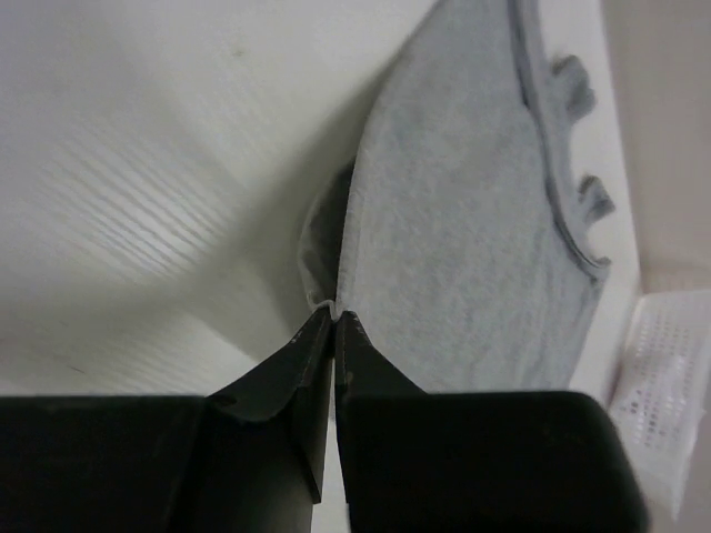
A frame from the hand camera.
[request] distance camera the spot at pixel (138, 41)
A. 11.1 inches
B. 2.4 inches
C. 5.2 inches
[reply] C. 5.2 inches
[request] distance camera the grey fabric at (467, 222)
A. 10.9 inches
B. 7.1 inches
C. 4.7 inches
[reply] A. 10.9 inches
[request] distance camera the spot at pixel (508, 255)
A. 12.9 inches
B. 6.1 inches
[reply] A. 12.9 inches
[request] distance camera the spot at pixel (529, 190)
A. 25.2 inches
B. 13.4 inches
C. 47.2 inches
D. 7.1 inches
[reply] B. 13.4 inches
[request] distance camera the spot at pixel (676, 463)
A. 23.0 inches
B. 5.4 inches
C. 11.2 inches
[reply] A. 23.0 inches
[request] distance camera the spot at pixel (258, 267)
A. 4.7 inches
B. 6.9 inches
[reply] B. 6.9 inches
